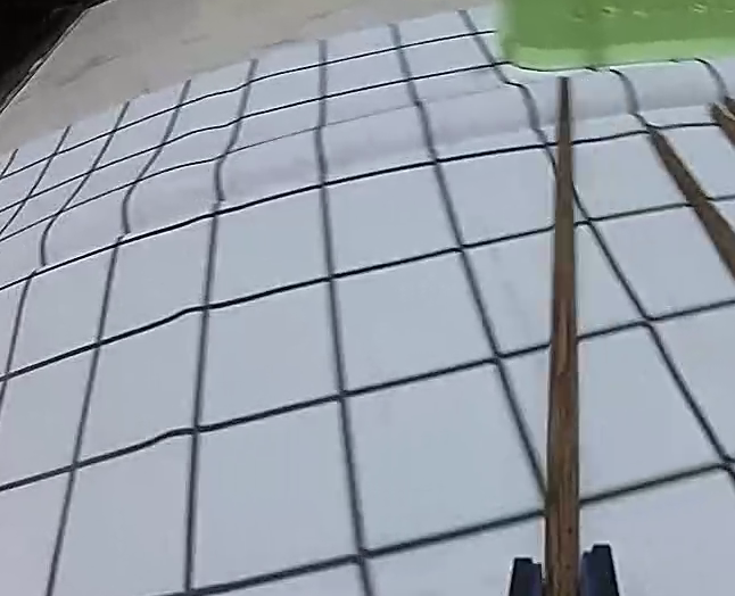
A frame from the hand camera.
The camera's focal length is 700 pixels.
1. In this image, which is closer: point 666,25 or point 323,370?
Point 323,370 is in front.
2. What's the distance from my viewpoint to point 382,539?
It's roughly 13.8 cm from the lens.
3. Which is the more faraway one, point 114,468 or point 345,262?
Point 345,262, it's more distant.
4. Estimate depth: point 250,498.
The camera is 15.4 cm from point 250,498.
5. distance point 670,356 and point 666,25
Somewhere around 19.4 cm.
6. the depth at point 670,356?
Looks like 15.7 cm.
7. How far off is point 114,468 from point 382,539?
Approximately 7.8 cm.
